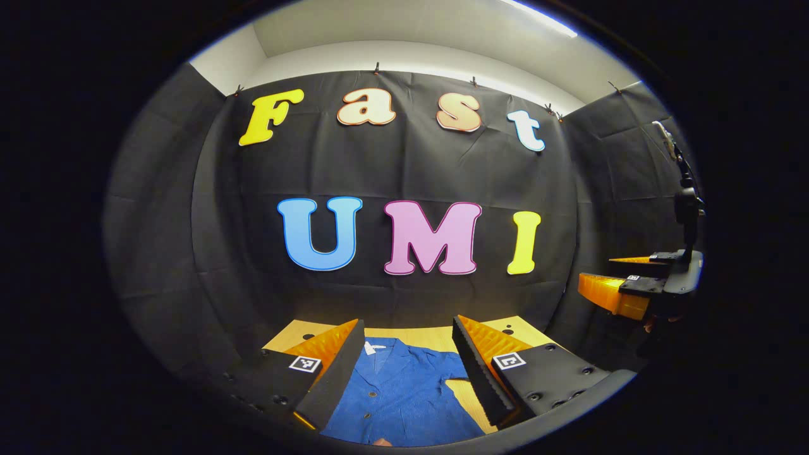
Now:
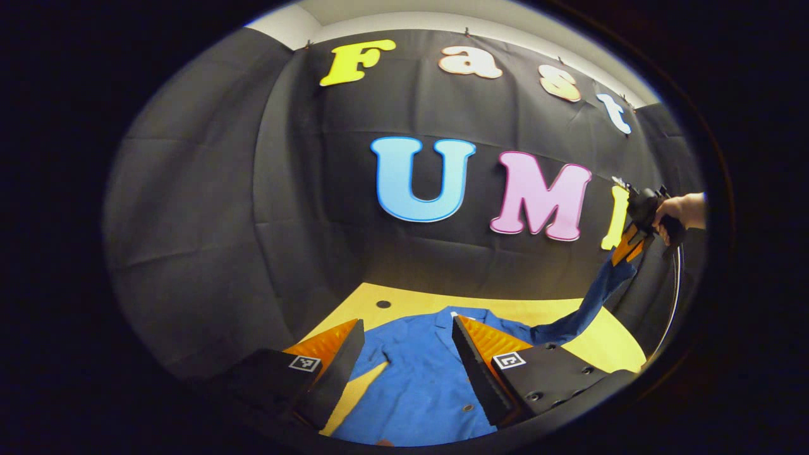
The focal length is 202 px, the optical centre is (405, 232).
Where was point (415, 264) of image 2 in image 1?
[327, 304]
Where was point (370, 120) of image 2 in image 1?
[275, 182]
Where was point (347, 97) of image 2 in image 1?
[258, 158]
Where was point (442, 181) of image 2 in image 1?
[337, 235]
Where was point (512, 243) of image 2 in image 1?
[408, 282]
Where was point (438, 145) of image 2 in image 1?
[330, 203]
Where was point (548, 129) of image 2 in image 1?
[435, 171]
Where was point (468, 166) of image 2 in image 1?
[356, 220]
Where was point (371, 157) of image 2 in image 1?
[279, 217]
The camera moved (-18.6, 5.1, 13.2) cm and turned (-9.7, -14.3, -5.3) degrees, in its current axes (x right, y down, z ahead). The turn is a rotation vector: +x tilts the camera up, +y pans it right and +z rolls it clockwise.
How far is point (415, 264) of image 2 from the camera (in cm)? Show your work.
In image 1: (327, 304)
Lens distortion: too large to triangulate
Estimated depth: about 73.0 cm
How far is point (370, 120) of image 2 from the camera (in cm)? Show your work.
In image 1: (275, 182)
Lens distortion: too large to triangulate
Estimated depth: about 59.7 cm
